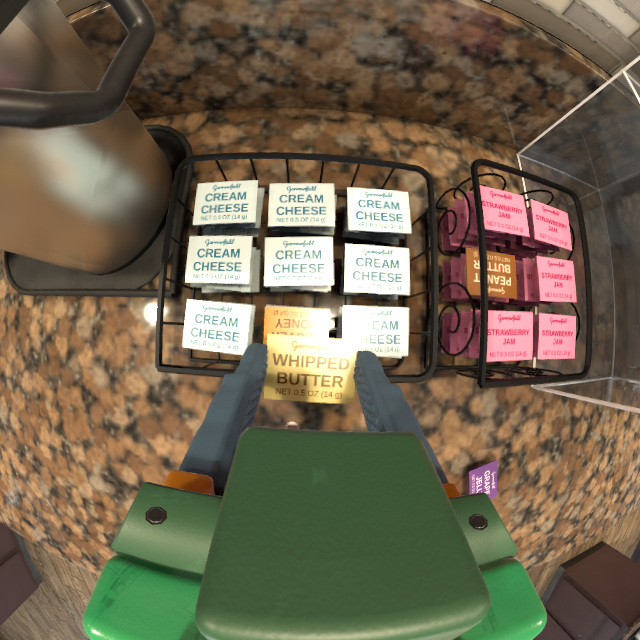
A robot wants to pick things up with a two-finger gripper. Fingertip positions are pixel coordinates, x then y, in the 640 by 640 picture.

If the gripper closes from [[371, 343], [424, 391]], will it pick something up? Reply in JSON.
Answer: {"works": true}

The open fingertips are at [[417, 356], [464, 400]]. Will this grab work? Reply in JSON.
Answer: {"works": false, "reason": "finger_hits_object"}

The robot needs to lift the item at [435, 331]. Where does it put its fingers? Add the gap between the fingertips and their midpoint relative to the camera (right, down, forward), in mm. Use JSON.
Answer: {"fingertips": [[331, 201], [335, 153]], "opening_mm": 48, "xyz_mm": [12, -119, 234]}

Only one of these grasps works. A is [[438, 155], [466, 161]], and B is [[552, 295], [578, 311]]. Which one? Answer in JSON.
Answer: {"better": "B", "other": "slips"}

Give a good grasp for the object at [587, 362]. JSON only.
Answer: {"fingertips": [[446, 268], [477, 272]]}

